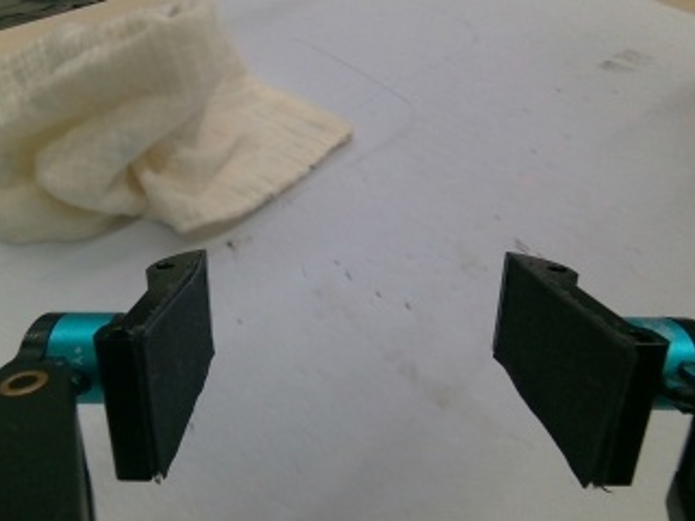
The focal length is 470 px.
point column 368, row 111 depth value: 12 inches.
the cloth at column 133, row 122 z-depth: 8 inches.
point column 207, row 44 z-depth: 8 inches.
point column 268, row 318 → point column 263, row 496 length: 3 inches.
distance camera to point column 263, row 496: 6 inches.
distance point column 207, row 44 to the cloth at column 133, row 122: 2 inches.
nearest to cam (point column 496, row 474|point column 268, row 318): Point column 496, row 474.
